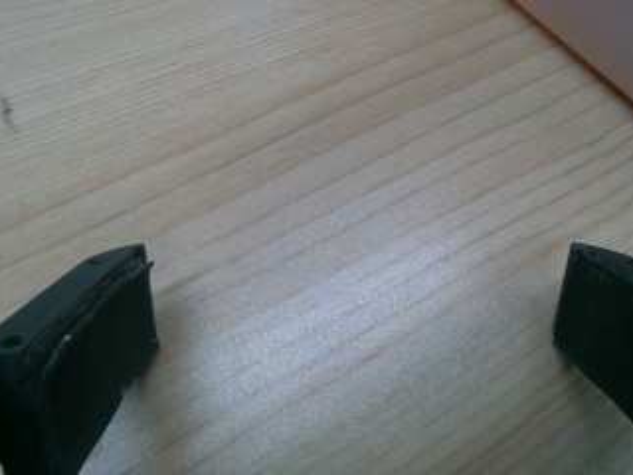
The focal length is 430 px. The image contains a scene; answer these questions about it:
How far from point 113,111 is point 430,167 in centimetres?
9.7

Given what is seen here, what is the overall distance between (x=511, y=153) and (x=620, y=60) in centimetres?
4.6

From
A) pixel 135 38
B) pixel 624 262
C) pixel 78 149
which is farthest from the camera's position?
pixel 135 38

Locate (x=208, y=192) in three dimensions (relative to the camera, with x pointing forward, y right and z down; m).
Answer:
(0.118, -0.030, -0.012)

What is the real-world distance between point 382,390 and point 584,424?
1.74 inches

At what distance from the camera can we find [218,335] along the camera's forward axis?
0.333 feet

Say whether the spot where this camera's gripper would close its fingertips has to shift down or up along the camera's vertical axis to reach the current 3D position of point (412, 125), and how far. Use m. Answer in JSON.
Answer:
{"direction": "up", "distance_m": 0.041}

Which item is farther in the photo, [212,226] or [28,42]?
[28,42]

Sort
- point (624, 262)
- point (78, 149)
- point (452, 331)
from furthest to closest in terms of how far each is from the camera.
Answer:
point (78, 149), point (452, 331), point (624, 262)

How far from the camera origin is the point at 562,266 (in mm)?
111

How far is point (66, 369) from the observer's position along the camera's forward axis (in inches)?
2.33

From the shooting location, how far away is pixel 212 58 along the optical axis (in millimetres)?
141

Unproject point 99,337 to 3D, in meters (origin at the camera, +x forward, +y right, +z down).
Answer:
(0.067, -0.035, 0.016)

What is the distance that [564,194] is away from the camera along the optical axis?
12.1 centimetres

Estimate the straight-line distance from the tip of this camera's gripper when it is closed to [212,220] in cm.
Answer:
3.7

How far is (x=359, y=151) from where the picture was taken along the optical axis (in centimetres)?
12.6

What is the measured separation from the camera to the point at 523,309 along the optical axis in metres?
0.106

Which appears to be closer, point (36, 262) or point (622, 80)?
point (36, 262)

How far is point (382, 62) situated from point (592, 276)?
0.094m

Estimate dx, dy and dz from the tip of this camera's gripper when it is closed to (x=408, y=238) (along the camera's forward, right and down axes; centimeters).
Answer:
(0.0, 1.7, -0.7)

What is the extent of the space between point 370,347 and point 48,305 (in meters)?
0.067

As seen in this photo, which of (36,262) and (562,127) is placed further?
(562,127)

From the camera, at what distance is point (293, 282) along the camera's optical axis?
0.108 metres

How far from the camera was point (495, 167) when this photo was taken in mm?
124

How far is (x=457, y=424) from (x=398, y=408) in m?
0.013

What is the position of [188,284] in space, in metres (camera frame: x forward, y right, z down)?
(0.107, -0.032, 0.012)

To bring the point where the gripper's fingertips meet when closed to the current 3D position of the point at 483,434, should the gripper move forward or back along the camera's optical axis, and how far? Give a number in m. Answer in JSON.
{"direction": "back", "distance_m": 0.020}
